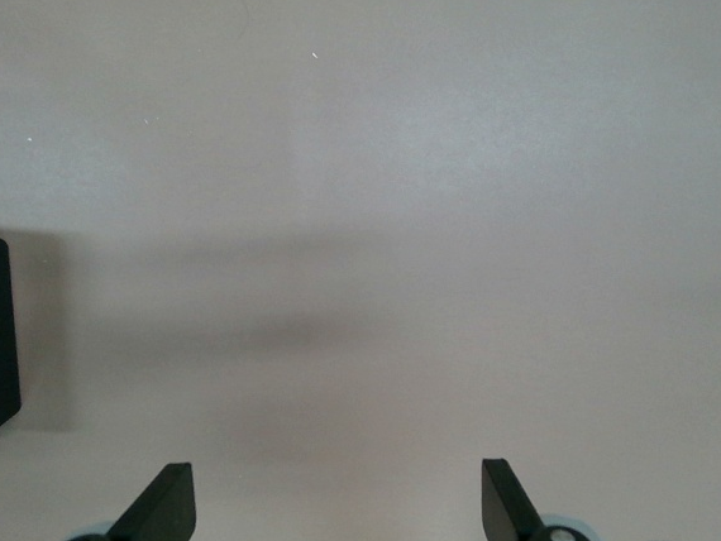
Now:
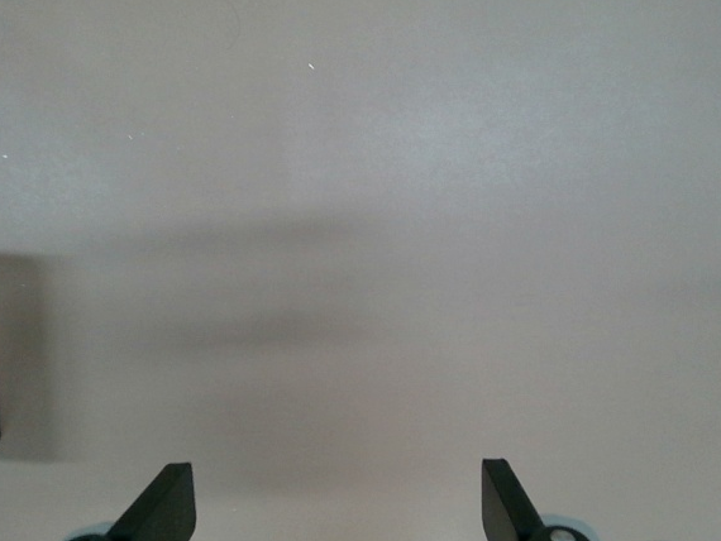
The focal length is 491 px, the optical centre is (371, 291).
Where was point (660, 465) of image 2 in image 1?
[645, 434]
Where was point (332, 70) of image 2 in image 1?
[334, 59]
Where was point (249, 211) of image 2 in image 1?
[257, 191]
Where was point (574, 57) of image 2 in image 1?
[560, 47]
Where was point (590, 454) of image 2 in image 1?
[578, 423]
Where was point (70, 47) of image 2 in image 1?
[91, 38]
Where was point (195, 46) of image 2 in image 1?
[207, 36]
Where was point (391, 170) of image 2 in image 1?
[389, 152]
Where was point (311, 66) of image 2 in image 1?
[315, 55]
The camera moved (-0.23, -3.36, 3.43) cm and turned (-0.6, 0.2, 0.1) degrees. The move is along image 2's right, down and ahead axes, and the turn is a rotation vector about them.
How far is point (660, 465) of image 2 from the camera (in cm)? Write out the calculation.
Match in image 1: (645, 434)
Lens distortion: small
Without the rotation = (645, 434) rotated by (0.6, -0.2, -0.1) degrees = (642, 428)
Shift in y = 428 - 465 = -37 px
Pixels from centre = 428 - 291 = 137 px
Depth = (focal length × move down - pixels from centre × move ahead) / shift = (491 × (-3.36) - 137 × 3.43) / (-37) = (-1649.76 - 469.91) / (-37) = -2119.67 / (-37) = 57.3 cm
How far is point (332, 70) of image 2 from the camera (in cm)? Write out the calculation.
Match in image 1: (334, 59)
Lens distortion: small
Without the rotation = (334, 59) rotated by (0.6, -0.2, -0.1) degrees = (332, 53)
Shift in y = 53 - 70 = -17 px
Pixels from centre = 53 - 291 = -238 px
Depth = (focal length × move down - pixels from centre × move ahead) / shift = (491 × (-3.36) - (-238) × 3.43) / (-17) = (-1649.76 - (-816.34)) / (-17) = -833.42 / (-17) = 49.0 cm
